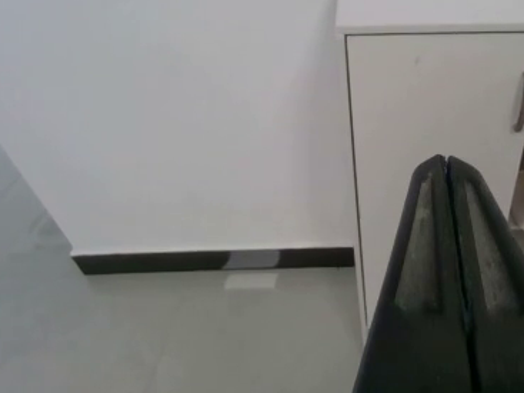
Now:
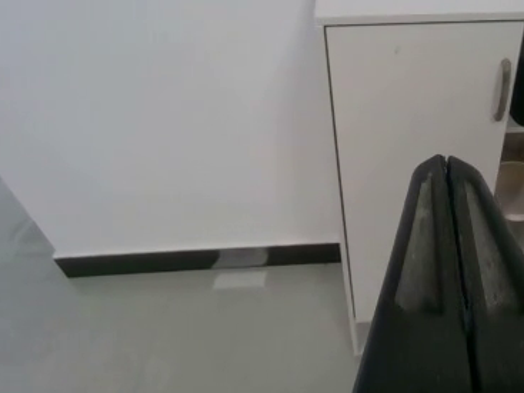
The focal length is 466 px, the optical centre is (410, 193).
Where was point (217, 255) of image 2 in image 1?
[228, 256]
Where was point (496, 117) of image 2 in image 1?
[515, 128]
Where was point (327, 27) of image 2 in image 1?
[348, 36]
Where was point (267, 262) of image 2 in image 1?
[278, 264]
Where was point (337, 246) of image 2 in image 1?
[351, 250]
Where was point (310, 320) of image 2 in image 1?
[321, 324]
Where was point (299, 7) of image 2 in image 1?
[318, 12]
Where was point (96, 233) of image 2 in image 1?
[112, 231]
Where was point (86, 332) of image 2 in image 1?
[100, 329]
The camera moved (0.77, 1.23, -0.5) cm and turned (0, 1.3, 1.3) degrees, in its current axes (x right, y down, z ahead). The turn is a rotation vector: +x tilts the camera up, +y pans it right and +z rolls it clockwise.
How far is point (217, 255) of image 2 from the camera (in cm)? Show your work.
Same point in image 1: (228, 256)
Lens distortion: small
With the camera's turn undone = (228, 256) rotated by (0, -1.3, -1.3) degrees = (217, 261)
Parallax in y = 261 - 255 = 6 px, too small to triangulate
Depth ~ 110.7 cm
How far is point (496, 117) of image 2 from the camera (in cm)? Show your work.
Same point in image 1: (515, 128)
Lens distortion: small
With the camera's turn undone = (515, 128) rotated by (0, -1.3, -1.3) degrees = (502, 126)
Parallax in y = 126 - 117 = 9 px, too small to triangulate
Depth ~ 61.9 cm
